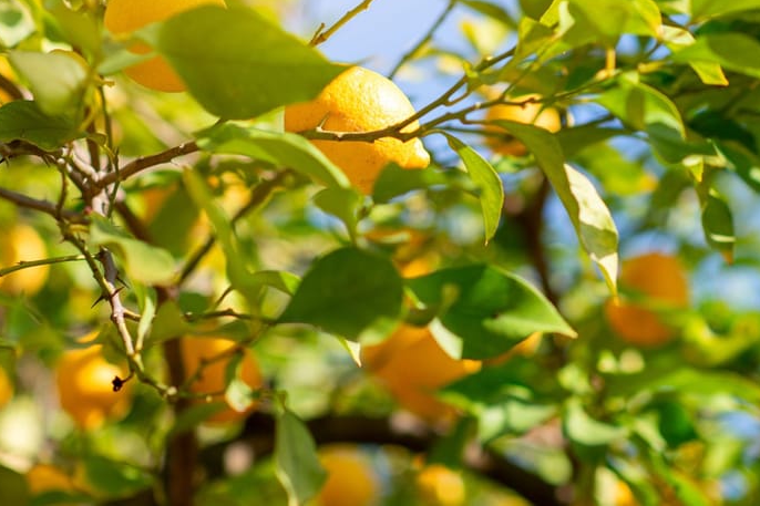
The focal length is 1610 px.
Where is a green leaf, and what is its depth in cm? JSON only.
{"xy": [240, 61], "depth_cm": 67.2}
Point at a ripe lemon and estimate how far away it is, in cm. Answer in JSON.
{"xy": [360, 115], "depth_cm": 83.5}
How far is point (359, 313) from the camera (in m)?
0.724
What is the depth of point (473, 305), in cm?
80.9
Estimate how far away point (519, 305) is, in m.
0.806
